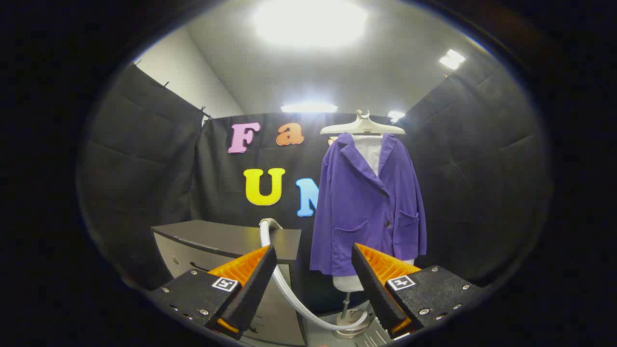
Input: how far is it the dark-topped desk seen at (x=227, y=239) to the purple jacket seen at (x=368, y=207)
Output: 484mm
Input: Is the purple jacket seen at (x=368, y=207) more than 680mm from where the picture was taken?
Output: no
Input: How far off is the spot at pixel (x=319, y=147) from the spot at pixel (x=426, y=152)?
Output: 806mm
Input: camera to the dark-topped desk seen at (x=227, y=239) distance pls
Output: 414mm
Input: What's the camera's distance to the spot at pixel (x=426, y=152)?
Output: 894mm
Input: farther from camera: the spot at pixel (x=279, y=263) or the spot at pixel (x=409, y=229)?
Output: the spot at pixel (x=409, y=229)
